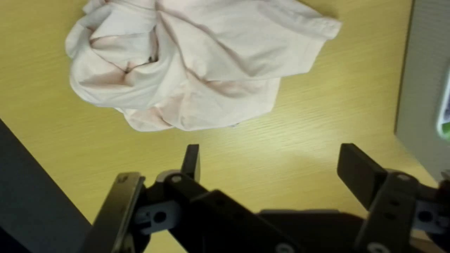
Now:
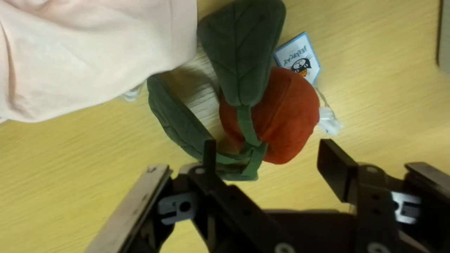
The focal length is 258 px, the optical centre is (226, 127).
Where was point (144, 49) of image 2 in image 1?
[250, 106]
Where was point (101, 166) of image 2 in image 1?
[206, 158]
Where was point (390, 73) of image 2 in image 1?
[369, 135]
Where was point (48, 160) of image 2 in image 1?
[181, 150]
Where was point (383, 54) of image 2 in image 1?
[366, 125]
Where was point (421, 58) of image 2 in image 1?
[386, 130]
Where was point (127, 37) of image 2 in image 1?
[245, 100]
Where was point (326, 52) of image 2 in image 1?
[337, 120]
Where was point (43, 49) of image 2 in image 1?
[206, 100]
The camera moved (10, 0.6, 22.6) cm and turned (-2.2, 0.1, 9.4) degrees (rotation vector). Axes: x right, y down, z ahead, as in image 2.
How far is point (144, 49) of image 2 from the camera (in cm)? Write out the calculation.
Match in image 1: (250, 106)
Lens distortion: small
Without the rotation = (250, 106) rotated by (2.2, -0.1, -9.4) degrees = (245, 92)
Shift in x = 245 - 144 = 101 px
Pixels from centre = 245 - 226 = 19 px
Depth = (focal length * move right - pixels from centre * move ahead) / shift = (258 * 10 - 19 * 22.6) / 101 = (2580 - 429.4) / 101 = 2150.6 / 101 = 21.3 cm
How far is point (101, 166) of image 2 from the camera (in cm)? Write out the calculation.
Match in image 1: (206, 158)
Lens distortion: small
Without the rotation = (206, 158) rotated by (2.2, -0.1, -9.4) degrees = (210, 151)
Shift in x = 210 - 101 = 109 px
Pixels from centre = 210 - 226 = -16 px
Depth = (focal length * move right - pixels from centre * move ahead) / shift = (258 * 10 - (-16) * 22.6) / 109 = (2580 - (-361.6)) / 109 = 2941.6 / 109 = 27.0 cm
